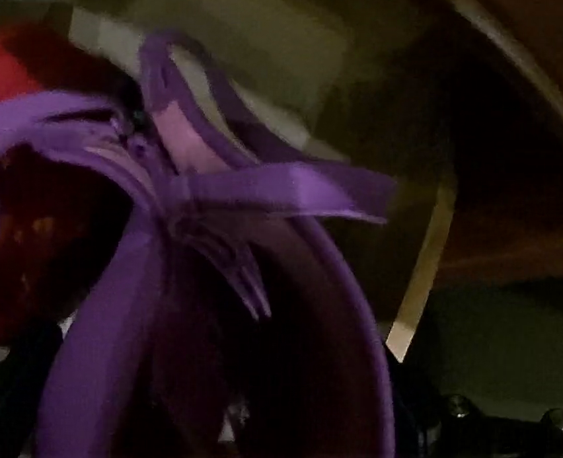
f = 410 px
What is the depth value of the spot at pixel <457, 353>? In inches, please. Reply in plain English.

Looking through the camera, the spot at pixel <457, 353> is about 10.6 inches away.

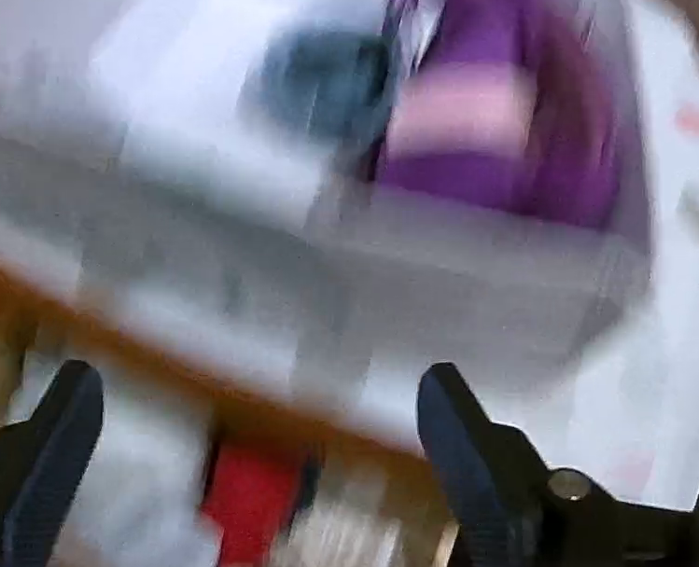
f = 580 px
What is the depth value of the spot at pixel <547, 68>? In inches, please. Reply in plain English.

Looking through the camera, the spot at pixel <547, 68> is about 6.8 inches away.

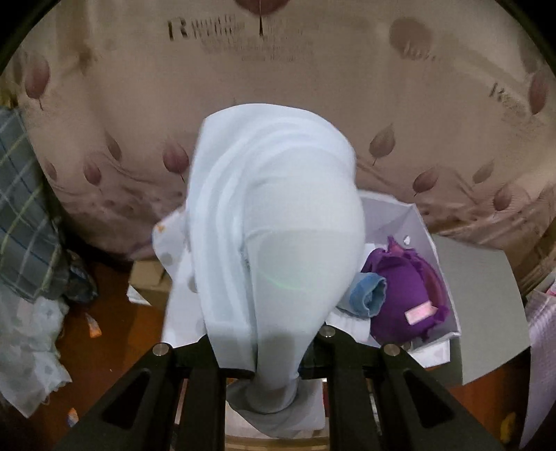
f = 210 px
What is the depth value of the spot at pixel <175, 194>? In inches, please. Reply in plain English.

Looking through the camera, the spot at pixel <175, 194> is about 19.5 inches away.

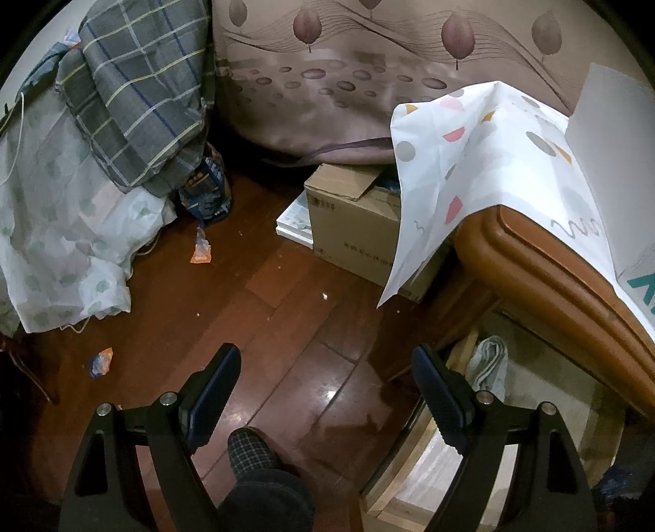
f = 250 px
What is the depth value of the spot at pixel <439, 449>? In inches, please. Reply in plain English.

Looking through the camera, the spot at pixel <439, 449> is about 8.6 inches away.

